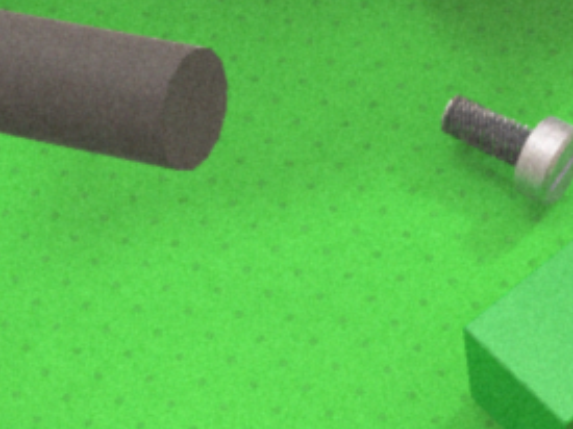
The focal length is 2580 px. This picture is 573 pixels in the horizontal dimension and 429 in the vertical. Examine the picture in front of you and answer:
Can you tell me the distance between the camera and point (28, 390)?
22.65 inches

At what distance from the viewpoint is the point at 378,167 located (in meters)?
0.60

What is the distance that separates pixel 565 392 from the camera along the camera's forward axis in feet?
1.72

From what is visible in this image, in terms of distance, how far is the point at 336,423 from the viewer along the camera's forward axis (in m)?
0.56
